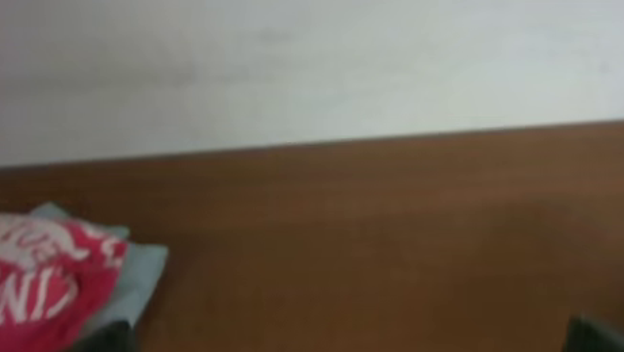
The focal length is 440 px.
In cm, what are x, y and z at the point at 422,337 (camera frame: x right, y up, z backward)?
(11.2, -16.3, -43.0)

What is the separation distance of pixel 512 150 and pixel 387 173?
0.612 ft

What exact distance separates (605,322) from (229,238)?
0.425m

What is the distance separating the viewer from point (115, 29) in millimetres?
539

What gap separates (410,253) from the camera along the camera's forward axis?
50.3cm

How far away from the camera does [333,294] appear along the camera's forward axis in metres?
0.475

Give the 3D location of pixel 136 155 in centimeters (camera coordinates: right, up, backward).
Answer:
(-25.5, 3.0, -66.9)

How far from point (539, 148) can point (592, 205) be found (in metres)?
0.115

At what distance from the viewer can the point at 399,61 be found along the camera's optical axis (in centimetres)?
57.3

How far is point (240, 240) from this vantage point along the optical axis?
0.538 m

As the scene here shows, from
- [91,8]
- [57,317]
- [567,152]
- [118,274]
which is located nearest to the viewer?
[57,317]

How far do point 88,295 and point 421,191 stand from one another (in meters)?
0.388

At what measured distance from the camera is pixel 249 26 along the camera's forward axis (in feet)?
1.767

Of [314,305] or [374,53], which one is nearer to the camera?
[314,305]

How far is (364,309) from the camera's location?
1.504 feet

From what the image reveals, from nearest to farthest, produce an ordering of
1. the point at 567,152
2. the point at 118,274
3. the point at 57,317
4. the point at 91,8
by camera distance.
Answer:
the point at 57,317, the point at 118,274, the point at 91,8, the point at 567,152

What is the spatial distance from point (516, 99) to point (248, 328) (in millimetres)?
479

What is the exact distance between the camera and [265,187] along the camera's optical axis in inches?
23.52

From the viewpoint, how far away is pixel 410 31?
0.545 metres

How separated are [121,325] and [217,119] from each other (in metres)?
0.557

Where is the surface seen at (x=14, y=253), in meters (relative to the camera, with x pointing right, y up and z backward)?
(-0.254, -0.067, -0.398)

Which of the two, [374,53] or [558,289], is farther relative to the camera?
[374,53]

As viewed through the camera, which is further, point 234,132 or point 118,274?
point 234,132
